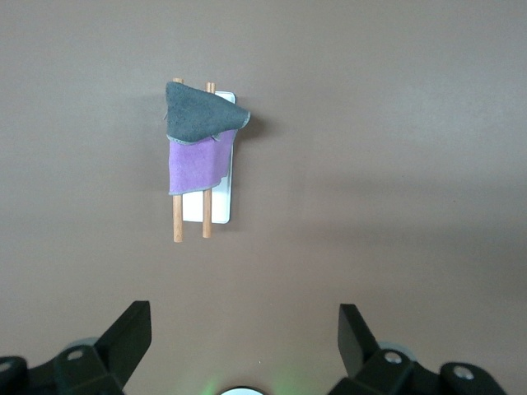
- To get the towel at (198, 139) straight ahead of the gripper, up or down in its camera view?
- up
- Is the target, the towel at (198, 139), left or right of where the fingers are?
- left
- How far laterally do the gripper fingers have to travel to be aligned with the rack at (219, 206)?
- left: 3.1 inches
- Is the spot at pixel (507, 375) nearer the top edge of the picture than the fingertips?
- no
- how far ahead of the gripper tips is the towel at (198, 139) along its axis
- 12.1 inches
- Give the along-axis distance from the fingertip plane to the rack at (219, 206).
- 17.3 inches
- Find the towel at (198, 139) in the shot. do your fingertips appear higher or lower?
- lower
